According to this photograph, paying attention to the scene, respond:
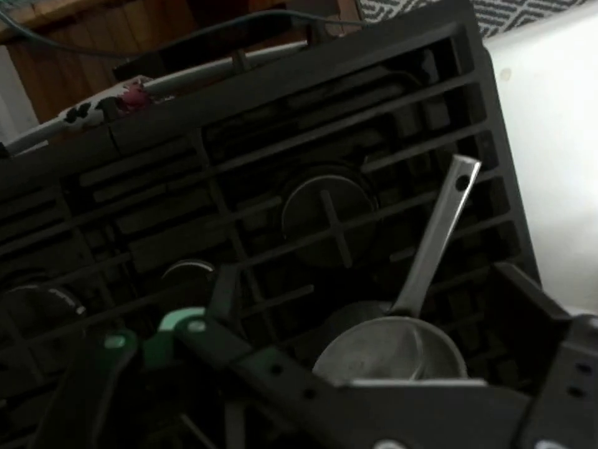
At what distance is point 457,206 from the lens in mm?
381

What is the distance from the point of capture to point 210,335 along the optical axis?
0.365 ft

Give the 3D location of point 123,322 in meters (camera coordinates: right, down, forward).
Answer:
(-0.192, 0.107, 0.489)

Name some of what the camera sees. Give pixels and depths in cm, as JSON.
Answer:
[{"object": "white counter", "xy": [585, 124], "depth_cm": 51.7}]

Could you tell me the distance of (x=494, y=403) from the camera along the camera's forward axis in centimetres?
9.2

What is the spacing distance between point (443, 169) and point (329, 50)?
0.181 m

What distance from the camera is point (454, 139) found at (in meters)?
0.483

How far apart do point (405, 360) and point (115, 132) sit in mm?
387

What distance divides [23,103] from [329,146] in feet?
3.827

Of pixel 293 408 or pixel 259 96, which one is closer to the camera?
pixel 293 408

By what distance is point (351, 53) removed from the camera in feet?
1.464

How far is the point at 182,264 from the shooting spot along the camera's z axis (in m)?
0.507

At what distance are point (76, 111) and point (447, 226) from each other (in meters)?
0.481

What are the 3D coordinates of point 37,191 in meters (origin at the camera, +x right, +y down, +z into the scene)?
(-0.269, -0.034, 0.457)

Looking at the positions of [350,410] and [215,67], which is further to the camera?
[215,67]

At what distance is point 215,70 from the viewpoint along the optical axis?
57.6cm

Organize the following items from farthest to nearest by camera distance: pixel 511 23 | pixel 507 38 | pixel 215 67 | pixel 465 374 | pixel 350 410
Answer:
pixel 511 23 > pixel 215 67 > pixel 507 38 > pixel 465 374 > pixel 350 410

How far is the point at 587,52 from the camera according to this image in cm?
50.0
